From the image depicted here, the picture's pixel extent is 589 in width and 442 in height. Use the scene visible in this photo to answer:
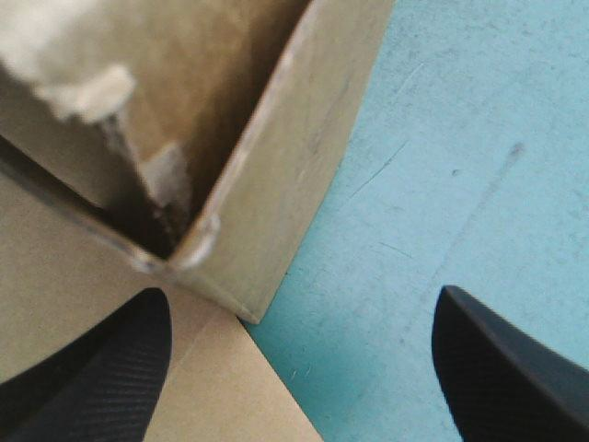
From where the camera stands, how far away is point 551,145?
25.8 cm

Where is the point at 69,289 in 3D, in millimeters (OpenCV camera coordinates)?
(-109, 44, 223)

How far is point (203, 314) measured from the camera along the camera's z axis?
0.223 m

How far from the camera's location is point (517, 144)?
0.257 metres

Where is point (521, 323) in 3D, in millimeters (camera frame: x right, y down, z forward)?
(115, 63, 232)

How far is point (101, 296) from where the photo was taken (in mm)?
223

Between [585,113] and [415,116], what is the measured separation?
99 millimetres

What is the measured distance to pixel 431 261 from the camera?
23.8 cm

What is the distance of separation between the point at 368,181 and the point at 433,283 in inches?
2.47

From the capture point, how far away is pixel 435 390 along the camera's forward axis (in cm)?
22.2

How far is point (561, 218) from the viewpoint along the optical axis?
0.247 metres

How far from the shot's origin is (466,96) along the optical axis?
26.4 centimetres

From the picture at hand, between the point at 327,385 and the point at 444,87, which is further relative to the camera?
the point at 444,87

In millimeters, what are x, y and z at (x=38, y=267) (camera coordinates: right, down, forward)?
(-125, 33, 225)

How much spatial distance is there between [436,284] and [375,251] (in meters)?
0.035

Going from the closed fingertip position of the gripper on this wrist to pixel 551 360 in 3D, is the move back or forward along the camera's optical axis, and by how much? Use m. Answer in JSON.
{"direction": "back", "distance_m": 0.039}

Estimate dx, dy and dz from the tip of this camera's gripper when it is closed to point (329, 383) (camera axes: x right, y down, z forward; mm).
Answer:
(16, 56, 98)

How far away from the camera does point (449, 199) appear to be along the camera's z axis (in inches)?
9.74

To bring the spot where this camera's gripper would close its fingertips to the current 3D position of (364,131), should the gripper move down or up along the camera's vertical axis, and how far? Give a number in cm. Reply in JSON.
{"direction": "up", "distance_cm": 7.1}

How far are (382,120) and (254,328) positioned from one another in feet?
0.437

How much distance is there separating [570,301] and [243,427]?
175 millimetres

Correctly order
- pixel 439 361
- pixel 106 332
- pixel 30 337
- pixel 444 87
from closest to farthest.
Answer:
pixel 106 332, pixel 439 361, pixel 30 337, pixel 444 87

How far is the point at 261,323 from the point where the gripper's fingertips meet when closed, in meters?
0.109

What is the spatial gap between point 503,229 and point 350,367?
0.359ft

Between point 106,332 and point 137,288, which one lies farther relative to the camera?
point 137,288

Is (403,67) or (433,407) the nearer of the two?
(433,407)

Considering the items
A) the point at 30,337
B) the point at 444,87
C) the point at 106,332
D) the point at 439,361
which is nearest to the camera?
the point at 106,332
